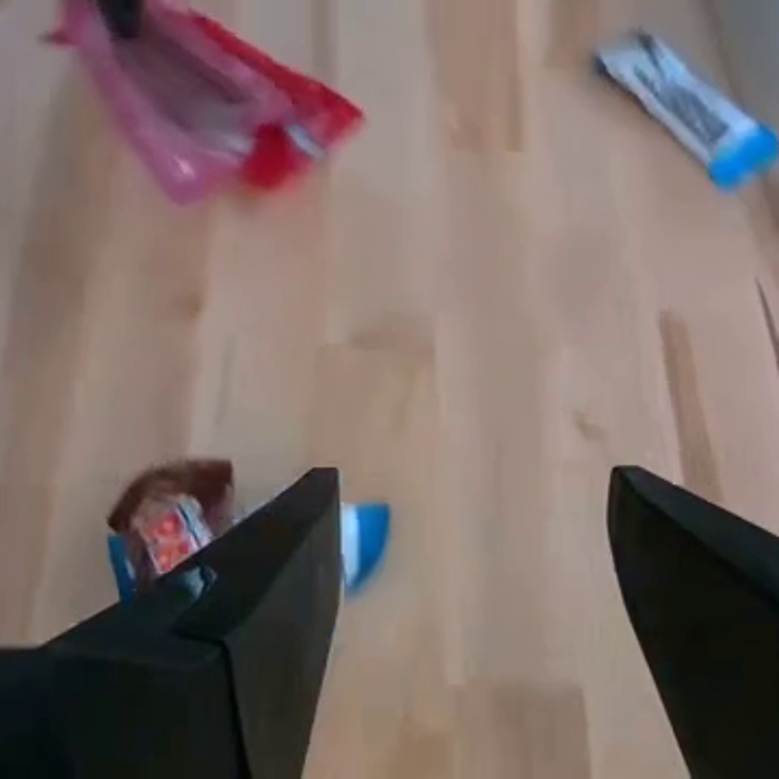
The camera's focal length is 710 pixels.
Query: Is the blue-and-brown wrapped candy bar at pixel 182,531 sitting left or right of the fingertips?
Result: Left for the blue-and-brown wrapped candy bar at pixel 182,531.
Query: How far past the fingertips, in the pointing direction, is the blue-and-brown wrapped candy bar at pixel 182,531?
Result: Approximately 3.2 inches.
